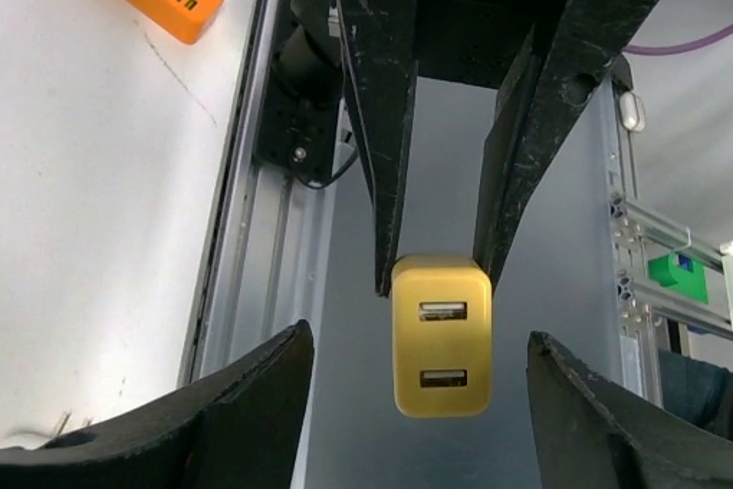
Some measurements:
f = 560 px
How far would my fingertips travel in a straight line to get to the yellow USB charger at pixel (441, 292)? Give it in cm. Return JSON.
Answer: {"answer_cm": 1.5}
